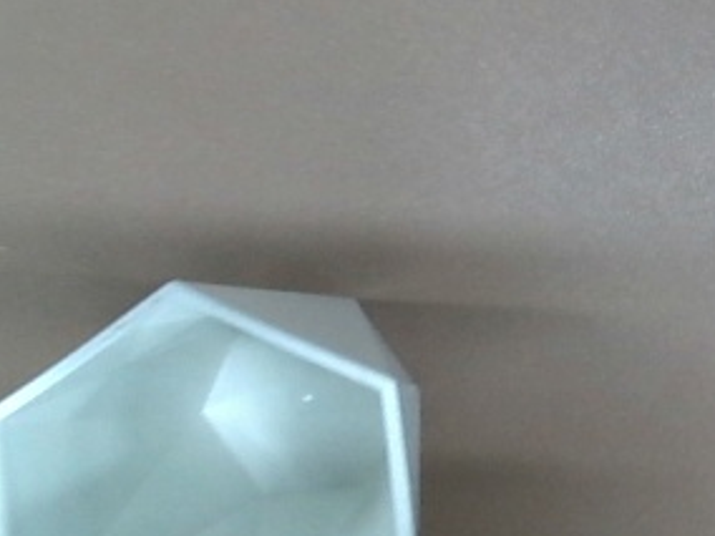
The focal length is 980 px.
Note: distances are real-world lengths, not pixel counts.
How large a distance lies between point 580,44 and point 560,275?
6.5 centimetres

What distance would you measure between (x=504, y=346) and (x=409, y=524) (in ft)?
0.280

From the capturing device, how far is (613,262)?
0.271 metres

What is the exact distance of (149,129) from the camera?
11.39 inches

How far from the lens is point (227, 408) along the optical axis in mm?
292

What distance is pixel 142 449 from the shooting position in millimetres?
255

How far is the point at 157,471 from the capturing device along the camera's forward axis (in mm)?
261

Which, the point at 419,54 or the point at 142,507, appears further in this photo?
the point at 419,54

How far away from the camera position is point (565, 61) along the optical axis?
0.880 feet

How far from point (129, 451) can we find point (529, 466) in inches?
4.33

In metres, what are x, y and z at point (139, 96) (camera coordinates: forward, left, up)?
(0.289, 0.060, 0.048)

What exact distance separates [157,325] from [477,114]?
0.106 metres

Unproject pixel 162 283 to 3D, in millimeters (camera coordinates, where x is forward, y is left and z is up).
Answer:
(292, 54, -4)

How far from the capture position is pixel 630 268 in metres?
0.270

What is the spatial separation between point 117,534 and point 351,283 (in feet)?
0.304

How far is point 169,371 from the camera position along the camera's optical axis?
27.2 centimetres

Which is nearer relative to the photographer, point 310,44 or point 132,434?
point 132,434

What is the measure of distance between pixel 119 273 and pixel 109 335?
88 mm

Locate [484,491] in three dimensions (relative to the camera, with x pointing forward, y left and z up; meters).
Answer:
(0.283, -0.037, -0.066)

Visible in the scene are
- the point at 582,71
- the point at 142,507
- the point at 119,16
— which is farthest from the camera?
the point at 119,16

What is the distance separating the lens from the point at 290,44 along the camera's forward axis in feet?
0.921

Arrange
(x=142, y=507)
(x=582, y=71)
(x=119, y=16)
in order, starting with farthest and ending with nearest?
(x=119, y=16) → (x=582, y=71) → (x=142, y=507)
